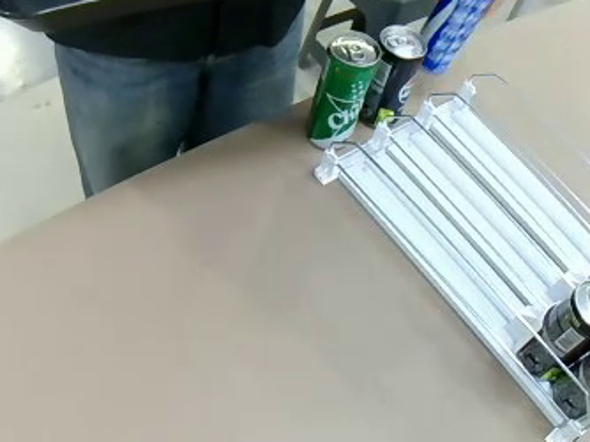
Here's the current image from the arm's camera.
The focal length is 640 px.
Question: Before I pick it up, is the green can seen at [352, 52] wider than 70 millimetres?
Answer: no

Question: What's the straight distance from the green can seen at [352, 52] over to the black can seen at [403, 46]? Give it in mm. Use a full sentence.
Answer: The 3D distance between the green can seen at [352, 52] and the black can seen at [403, 46] comes to 77 millimetres.

